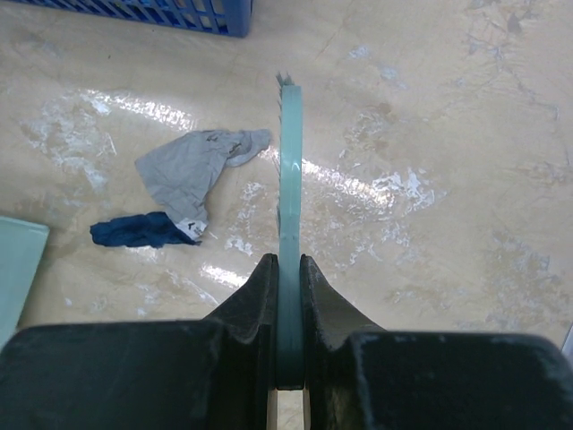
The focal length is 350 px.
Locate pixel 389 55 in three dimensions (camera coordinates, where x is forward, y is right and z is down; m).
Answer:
(0.357, 0.097, -0.169)

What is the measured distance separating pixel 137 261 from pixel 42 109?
0.588 feet

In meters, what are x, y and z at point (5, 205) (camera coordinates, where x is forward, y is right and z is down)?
(0.356, -0.295, -0.015)

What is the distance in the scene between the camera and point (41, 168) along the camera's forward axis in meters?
0.35

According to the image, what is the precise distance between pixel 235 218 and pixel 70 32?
9.70 inches

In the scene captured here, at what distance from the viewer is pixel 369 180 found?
36.6cm

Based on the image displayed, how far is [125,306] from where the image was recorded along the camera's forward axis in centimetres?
36.8

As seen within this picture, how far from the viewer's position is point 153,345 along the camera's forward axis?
0.107 ft

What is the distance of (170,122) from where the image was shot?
13.99 inches

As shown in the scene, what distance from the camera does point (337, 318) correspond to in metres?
0.08

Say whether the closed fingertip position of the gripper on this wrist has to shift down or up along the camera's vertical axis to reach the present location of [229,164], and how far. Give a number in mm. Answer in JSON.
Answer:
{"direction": "up", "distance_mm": 75}

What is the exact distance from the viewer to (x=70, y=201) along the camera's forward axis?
1.175ft

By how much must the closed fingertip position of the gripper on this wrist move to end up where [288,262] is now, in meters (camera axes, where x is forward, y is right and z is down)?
(-0.013, 0.000, -0.002)

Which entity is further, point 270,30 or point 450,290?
point 450,290

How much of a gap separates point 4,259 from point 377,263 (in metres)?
0.39

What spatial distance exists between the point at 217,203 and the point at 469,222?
0.27 meters

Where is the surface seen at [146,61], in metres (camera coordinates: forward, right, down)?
(0.350, -0.148, -0.160)

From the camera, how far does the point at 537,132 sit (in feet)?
1.21

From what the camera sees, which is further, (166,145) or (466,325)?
(466,325)

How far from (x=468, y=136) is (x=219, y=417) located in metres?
0.40

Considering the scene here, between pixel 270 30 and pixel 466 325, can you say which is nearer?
pixel 270 30

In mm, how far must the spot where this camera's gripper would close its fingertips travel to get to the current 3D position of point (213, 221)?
230

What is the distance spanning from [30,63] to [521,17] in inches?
19.66

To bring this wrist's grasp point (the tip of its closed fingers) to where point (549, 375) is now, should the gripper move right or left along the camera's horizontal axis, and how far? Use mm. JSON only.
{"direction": "right", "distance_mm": 25}

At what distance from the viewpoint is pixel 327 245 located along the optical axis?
14.55 inches
